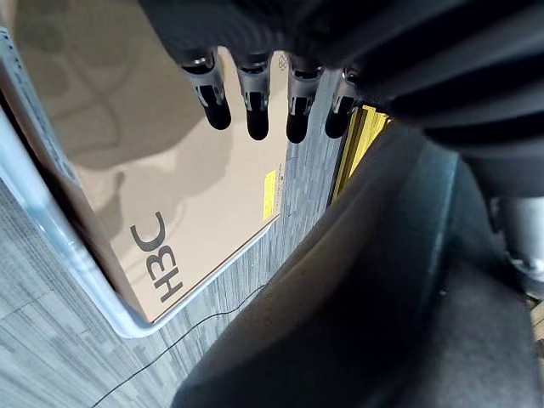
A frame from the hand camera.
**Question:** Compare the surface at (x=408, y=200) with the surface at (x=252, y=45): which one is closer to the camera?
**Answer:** the surface at (x=252, y=45)

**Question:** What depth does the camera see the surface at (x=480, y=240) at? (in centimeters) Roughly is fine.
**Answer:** 11 centimetres

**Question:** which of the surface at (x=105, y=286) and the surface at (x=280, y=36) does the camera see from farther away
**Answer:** the surface at (x=105, y=286)

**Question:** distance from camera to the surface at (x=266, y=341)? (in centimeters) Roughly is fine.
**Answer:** 8 centimetres

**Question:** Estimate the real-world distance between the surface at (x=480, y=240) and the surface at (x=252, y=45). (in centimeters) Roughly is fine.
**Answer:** 12 centimetres

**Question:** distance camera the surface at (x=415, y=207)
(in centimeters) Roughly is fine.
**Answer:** 11 centimetres

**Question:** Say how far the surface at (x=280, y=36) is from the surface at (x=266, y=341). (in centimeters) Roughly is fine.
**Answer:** 9 centimetres

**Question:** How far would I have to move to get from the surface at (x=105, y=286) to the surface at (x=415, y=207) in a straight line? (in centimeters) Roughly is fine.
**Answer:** 42 centimetres

